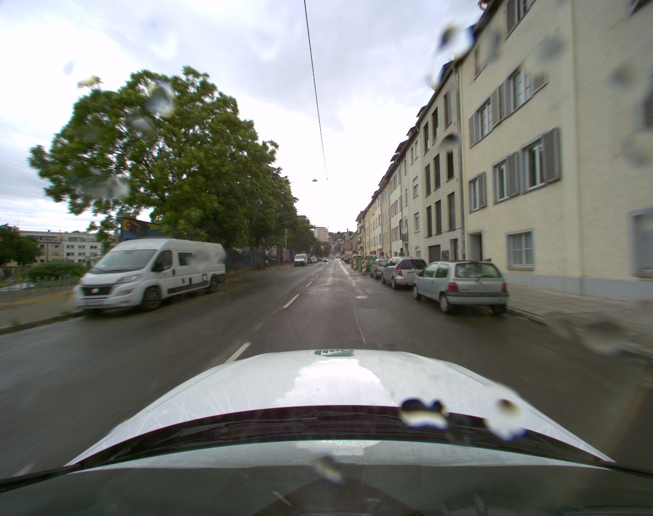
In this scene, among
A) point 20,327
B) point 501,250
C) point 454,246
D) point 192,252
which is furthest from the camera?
point 454,246

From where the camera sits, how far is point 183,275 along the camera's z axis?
959 cm

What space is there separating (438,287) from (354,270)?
61.9ft

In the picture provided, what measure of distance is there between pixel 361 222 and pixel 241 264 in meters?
48.9

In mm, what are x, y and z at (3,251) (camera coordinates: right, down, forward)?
(-83352, -1403, 62142)

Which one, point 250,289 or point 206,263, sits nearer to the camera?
point 206,263

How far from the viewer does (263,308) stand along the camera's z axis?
7.70 metres

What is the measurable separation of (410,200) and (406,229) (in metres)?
3.04

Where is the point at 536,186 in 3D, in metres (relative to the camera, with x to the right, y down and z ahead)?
(7.94, -2.65, 9.42)

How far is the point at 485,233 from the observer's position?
1246 cm

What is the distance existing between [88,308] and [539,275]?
49.3 feet

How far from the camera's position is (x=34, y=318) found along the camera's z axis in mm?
6858

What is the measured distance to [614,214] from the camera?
6.72 m

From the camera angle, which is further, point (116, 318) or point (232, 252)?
point (232, 252)

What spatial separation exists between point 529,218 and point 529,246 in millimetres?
1113

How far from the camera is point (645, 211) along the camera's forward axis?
6006mm

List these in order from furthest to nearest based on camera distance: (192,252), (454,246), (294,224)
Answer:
1. (294,224)
2. (454,246)
3. (192,252)

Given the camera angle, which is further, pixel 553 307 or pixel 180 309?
pixel 180 309

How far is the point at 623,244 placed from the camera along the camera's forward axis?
21.3 ft

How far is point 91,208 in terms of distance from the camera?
12.8m

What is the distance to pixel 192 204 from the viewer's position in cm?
1287

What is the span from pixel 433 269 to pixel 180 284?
9150mm

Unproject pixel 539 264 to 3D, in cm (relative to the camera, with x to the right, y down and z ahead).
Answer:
(785, 28, 922)
